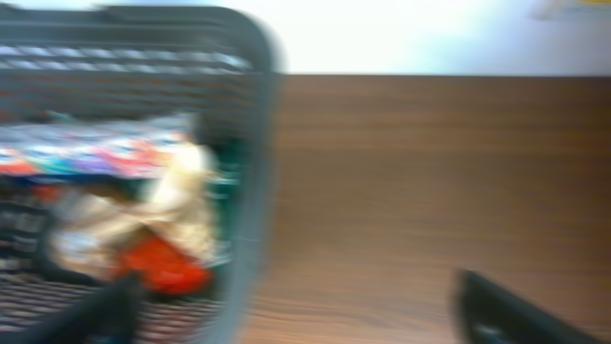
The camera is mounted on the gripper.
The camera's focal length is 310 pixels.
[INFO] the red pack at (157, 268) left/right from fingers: 17.6 cm to the left
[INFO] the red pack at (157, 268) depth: 36.9 cm
